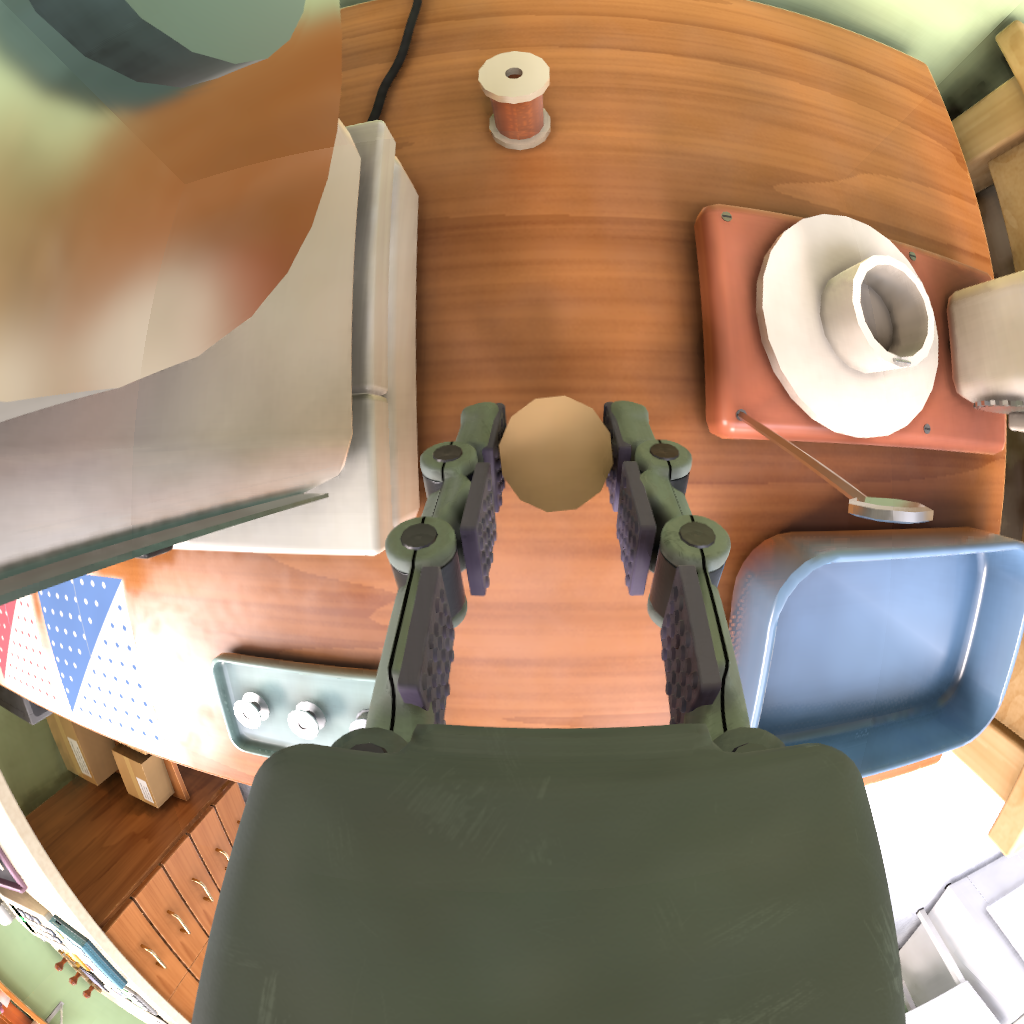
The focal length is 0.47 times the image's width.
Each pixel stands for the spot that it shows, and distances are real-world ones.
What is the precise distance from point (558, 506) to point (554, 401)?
0.088 ft

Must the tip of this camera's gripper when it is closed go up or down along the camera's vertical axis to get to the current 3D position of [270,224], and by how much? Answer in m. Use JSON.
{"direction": "up", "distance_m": 0.019}

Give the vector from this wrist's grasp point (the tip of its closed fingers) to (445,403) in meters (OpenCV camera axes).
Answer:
(-0.044, -0.037, 0.084)

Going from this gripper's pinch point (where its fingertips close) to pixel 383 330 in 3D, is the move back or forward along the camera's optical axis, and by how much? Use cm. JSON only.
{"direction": "forward", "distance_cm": 2.4}

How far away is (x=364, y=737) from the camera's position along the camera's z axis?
0.064 m

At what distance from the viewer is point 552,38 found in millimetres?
184

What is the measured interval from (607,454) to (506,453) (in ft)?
0.084

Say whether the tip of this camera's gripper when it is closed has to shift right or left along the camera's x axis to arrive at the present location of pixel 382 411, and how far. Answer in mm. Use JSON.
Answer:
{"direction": "left", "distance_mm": 59}

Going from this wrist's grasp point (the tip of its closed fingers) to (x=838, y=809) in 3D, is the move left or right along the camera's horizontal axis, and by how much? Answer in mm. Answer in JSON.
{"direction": "right", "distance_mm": 23}

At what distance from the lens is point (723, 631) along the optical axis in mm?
77

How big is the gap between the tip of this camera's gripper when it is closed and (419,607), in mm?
69

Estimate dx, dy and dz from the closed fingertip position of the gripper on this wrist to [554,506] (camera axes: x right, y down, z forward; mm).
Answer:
(-2, 13, -15)

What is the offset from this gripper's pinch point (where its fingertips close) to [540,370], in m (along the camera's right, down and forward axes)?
(0.001, -0.052, 0.079)

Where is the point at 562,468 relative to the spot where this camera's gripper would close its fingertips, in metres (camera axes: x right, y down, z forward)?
(0.000, 0.003, -0.017)

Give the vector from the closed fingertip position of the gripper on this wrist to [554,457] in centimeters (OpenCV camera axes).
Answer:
(-0.2, 0.0, -1.7)

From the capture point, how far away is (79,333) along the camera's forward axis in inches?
0.86

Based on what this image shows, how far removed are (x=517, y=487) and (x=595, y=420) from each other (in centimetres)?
2.6

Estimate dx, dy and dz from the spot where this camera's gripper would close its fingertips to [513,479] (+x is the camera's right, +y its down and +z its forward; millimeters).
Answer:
(-12, 6, -15)

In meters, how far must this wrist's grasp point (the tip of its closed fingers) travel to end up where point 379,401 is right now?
0.068

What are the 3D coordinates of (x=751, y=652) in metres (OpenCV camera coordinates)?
(0.107, 0.063, 0.192)
